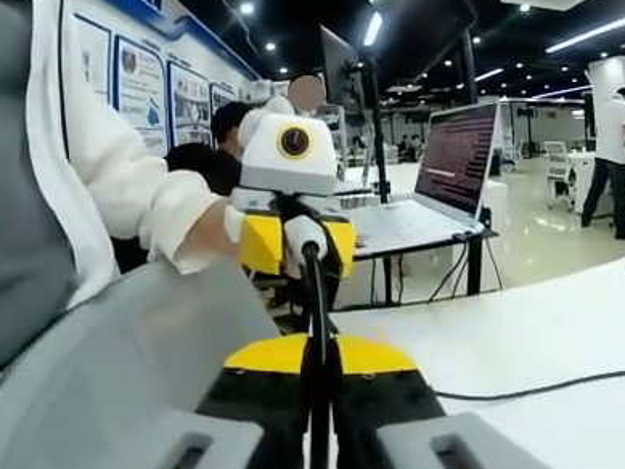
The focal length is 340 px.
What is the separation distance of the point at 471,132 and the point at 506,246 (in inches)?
110.39

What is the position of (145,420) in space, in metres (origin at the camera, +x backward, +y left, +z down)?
(-0.235, 0.142, 0.164)

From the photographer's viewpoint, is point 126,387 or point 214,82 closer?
point 126,387

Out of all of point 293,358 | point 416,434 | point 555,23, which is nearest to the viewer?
point 416,434

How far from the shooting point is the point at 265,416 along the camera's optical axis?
2.69 inches

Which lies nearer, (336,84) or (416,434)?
(416,434)

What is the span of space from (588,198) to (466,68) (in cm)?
355.8

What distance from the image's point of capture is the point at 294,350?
0.103 meters

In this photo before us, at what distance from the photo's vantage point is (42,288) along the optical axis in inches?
7.18

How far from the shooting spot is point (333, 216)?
233 mm

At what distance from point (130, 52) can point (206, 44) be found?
58.31 inches

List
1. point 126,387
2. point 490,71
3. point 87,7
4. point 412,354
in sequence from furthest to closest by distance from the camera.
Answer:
point 490,71
point 87,7
point 412,354
point 126,387

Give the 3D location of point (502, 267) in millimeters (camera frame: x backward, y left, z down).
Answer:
(-2525, -1575, 321)

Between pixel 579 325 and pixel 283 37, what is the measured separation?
15.619 feet

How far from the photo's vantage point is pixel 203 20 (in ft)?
9.482

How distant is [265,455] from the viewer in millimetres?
56

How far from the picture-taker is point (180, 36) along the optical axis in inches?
96.70

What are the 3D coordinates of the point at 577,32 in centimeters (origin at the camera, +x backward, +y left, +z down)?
(-309.3, -384.3, -274.5)

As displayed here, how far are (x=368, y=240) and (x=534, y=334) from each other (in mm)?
355

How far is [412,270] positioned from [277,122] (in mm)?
2327

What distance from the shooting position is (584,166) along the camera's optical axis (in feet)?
10.056

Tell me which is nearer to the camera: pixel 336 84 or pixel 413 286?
pixel 336 84

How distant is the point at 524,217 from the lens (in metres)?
3.751
